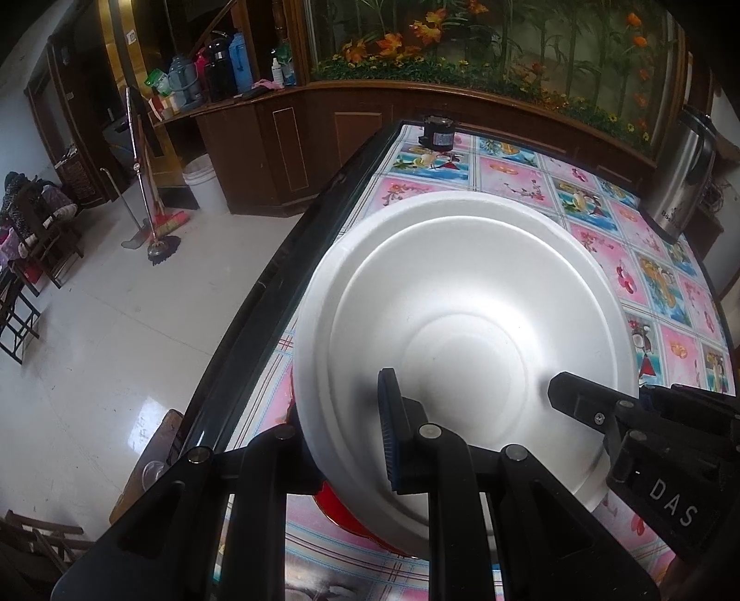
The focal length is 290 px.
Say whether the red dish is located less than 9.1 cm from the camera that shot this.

no

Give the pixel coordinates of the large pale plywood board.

I'd need a view that shows the large pale plywood board, and this one doesn't.

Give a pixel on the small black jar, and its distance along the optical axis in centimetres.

(437,132), 41.6 cm

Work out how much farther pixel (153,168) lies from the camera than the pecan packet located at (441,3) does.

I can't tell, because I don't see any pecan packet.

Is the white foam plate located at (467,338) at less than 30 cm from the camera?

yes

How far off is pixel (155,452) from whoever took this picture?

around 38.6 cm

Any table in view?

yes

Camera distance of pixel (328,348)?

around 9.7 cm

